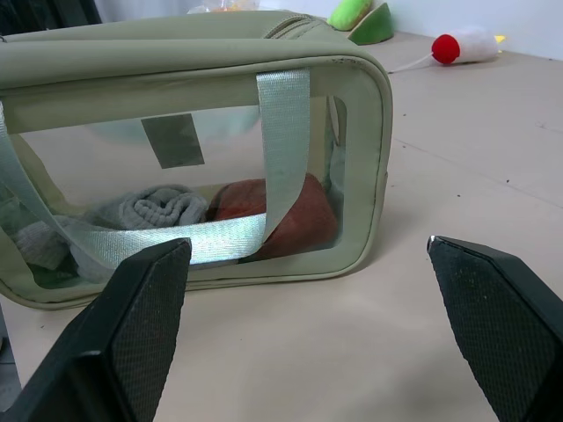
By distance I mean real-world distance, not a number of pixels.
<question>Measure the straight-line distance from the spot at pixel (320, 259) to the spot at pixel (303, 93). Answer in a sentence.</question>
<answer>Measured in 3D, the distance from the spot at pixel (320, 259) to the spot at pixel (303, 93) is 11.2 centimetres.</answer>
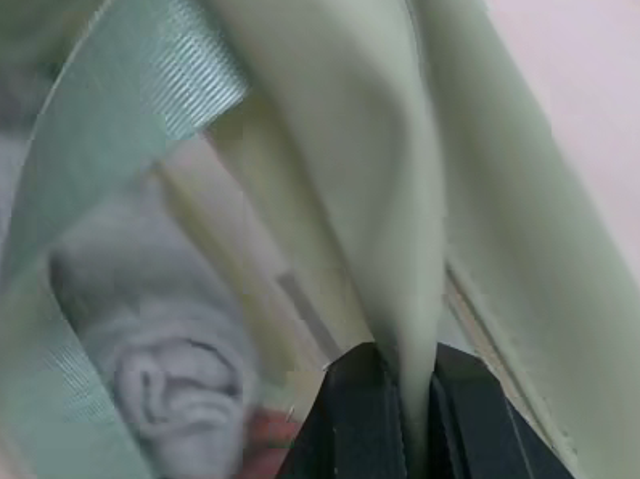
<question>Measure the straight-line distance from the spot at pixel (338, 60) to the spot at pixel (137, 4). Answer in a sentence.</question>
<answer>Measured in 3D, the distance from the spot at pixel (338, 60) to the spot at pixel (137, 4) is 2.7 centimetres.</answer>
